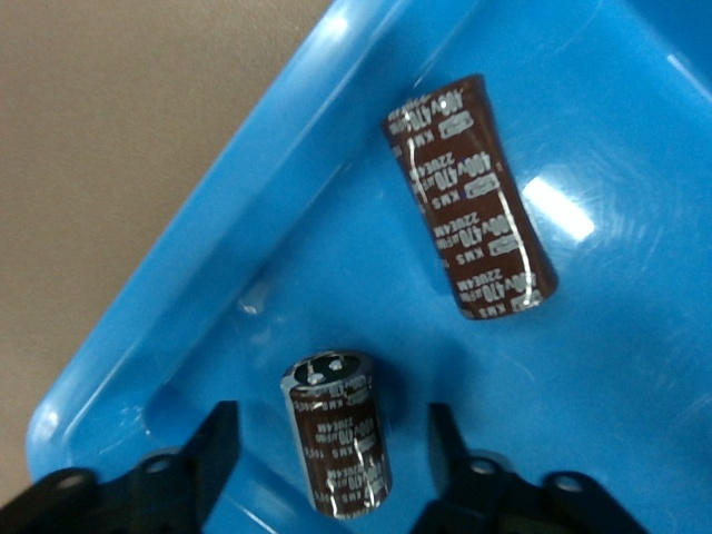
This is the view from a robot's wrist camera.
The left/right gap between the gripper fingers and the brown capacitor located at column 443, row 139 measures 3.1 cm to the right.
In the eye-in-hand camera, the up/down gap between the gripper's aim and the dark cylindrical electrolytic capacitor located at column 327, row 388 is 3.1 cm up.
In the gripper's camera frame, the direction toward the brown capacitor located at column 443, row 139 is up.
